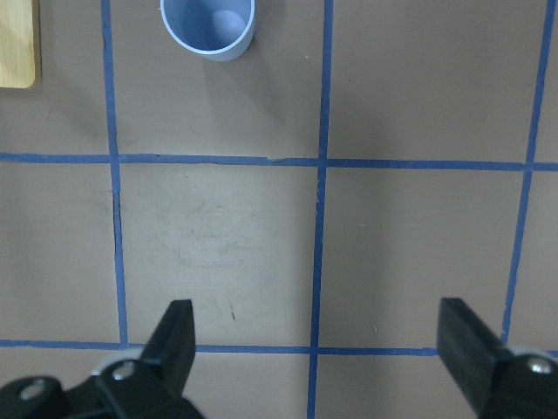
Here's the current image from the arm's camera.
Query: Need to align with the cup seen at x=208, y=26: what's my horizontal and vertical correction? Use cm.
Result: 10.2 centimetres left and 17.2 centimetres up
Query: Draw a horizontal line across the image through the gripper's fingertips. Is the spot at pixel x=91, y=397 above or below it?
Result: below
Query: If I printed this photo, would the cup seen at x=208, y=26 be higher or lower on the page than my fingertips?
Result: higher
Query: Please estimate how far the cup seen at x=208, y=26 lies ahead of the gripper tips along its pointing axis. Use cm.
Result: 31.9 centimetres
